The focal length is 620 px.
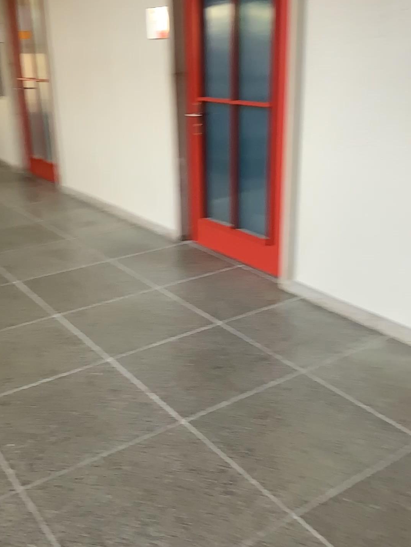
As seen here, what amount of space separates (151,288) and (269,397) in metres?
1.47

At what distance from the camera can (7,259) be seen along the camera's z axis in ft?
14.8

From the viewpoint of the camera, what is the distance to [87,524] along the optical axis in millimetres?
2021

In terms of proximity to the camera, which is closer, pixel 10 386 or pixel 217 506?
pixel 217 506

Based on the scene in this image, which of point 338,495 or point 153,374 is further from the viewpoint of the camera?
point 153,374

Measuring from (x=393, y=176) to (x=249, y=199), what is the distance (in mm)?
1300

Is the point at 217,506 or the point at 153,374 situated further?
the point at 153,374

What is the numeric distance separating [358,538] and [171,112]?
3.54 metres

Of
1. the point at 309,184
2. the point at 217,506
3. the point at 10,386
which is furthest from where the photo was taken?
the point at 309,184

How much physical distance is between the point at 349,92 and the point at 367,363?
1.40m

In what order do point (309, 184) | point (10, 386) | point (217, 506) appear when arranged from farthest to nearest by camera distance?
point (309, 184)
point (10, 386)
point (217, 506)

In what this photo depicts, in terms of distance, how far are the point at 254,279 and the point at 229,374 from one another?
1266 mm

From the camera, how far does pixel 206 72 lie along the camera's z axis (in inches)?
170

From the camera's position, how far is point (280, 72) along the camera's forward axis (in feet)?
12.0

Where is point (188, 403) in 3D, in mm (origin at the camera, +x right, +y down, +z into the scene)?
(-74, 568, 2684)

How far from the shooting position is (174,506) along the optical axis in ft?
6.85

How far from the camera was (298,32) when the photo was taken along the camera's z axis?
3493 mm

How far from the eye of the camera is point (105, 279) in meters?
4.12

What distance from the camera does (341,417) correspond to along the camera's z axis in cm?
256

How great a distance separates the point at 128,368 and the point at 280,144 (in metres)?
1.72

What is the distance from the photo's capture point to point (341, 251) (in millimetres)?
3507

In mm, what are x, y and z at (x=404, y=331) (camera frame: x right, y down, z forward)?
(1045, 305, 3211)

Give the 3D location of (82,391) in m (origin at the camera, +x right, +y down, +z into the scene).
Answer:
(-0.56, 0.54, 2.79)
